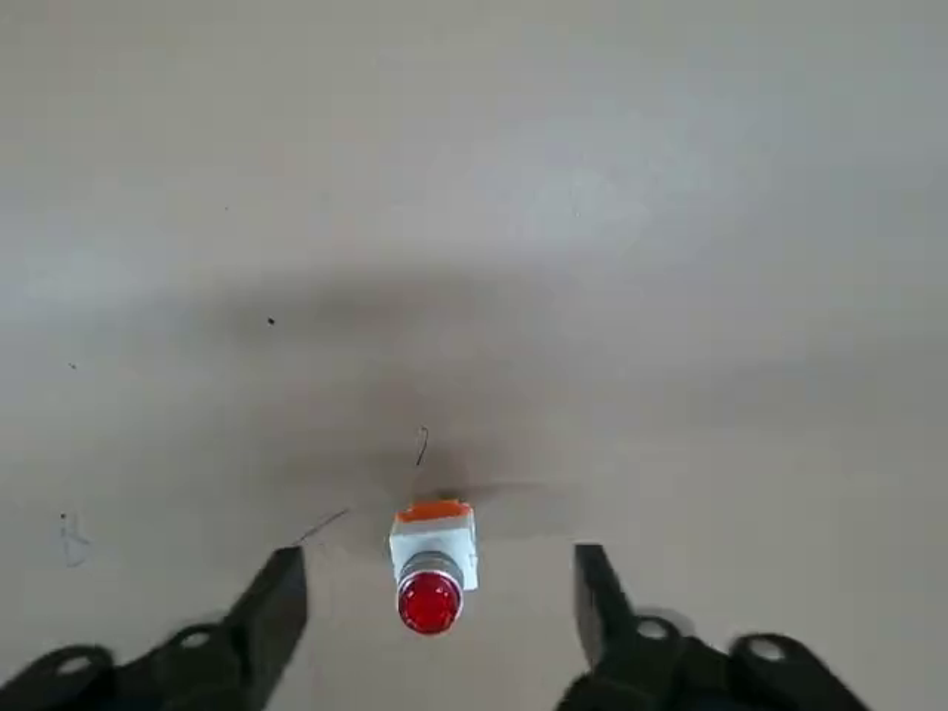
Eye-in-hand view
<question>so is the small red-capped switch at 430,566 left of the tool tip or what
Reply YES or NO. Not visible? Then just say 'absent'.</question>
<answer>YES</answer>
